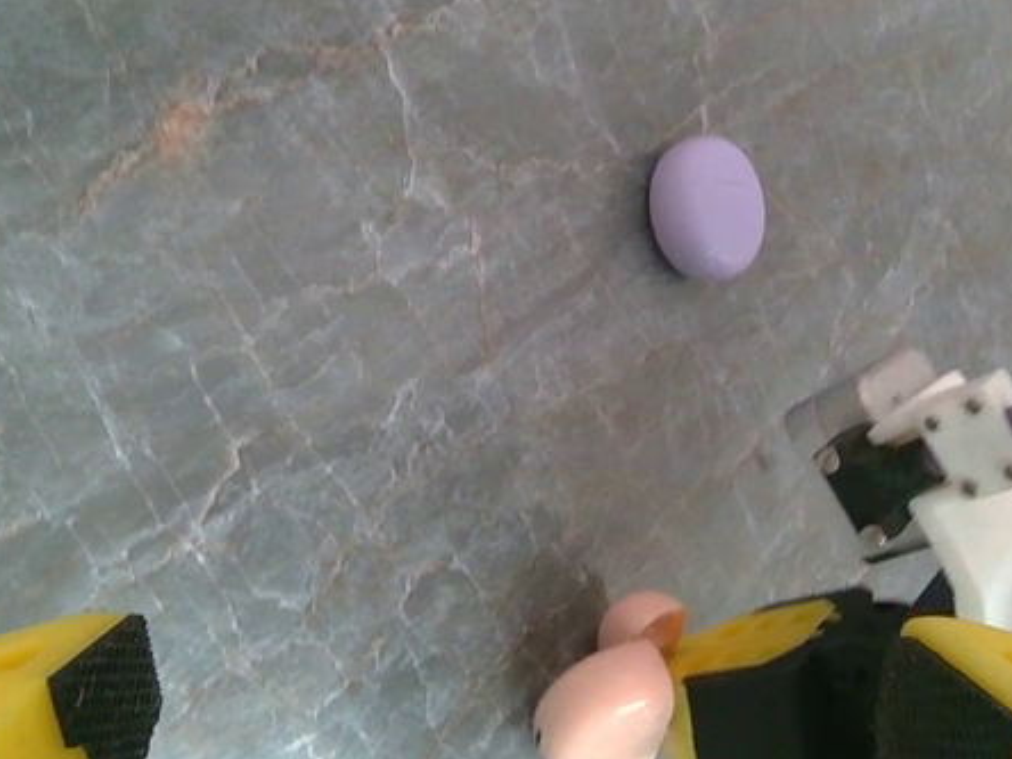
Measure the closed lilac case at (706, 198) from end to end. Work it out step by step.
True size ≈ 4.9 cm
Endpoints: (706, 135), (706, 281)
Size in the image = 281 - 135 = 146 px
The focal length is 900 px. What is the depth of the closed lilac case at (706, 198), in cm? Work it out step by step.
Depth = focal length * true size / size in the image = 900 * 4.9 / 146 = 30.2 cm
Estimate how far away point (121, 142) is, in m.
0.189
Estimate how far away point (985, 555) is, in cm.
19.2
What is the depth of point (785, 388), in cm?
35.1
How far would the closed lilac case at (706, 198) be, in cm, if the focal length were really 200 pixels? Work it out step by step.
Depth = focal length * true size / size in the image = 200 * 4.9 / 146 = 6.7 cm
